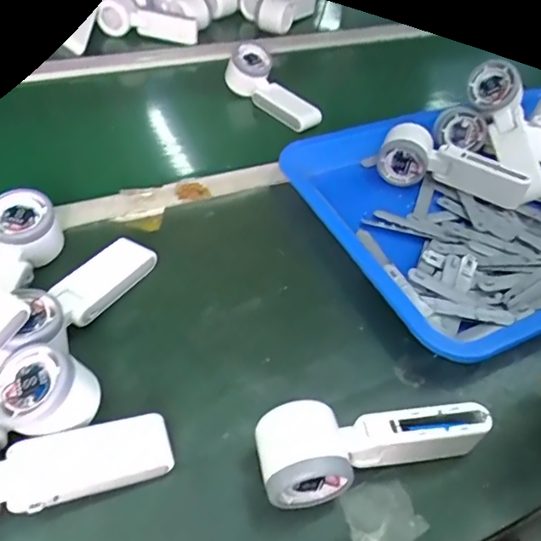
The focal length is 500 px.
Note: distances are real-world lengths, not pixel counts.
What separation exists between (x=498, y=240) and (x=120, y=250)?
38.5 cm

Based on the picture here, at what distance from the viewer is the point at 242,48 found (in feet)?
2.468

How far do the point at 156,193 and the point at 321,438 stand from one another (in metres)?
0.343

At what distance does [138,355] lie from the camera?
0.428 m

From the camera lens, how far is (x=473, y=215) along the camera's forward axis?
22.15 inches

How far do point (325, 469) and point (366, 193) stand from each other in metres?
0.353

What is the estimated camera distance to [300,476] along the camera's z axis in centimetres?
32.0

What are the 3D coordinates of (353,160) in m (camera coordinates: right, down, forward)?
(0.102, -0.135, 0.617)

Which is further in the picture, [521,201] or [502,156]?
[502,156]

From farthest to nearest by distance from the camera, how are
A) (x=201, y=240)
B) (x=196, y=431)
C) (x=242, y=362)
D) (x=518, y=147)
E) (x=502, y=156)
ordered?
(x=502, y=156) > (x=518, y=147) > (x=201, y=240) > (x=242, y=362) > (x=196, y=431)

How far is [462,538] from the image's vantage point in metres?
0.346

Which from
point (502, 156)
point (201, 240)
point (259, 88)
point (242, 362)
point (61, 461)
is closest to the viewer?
point (61, 461)

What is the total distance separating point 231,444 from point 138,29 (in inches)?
30.82

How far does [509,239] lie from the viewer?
0.525m

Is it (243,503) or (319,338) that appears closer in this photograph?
(243,503)

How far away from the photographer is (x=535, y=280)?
48.7 centimetres

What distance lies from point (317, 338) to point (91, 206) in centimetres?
28.5

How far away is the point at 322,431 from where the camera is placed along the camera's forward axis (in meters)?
0.348

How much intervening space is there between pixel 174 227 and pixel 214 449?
0.821 feet

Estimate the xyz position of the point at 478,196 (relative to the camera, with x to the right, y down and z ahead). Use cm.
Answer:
(23.6, -8.4, 57.1)

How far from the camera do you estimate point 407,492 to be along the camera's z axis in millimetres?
363

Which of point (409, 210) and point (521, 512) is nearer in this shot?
point (521, 512)

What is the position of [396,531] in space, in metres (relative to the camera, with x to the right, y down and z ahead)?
(0.087, 0.179, 0.345)
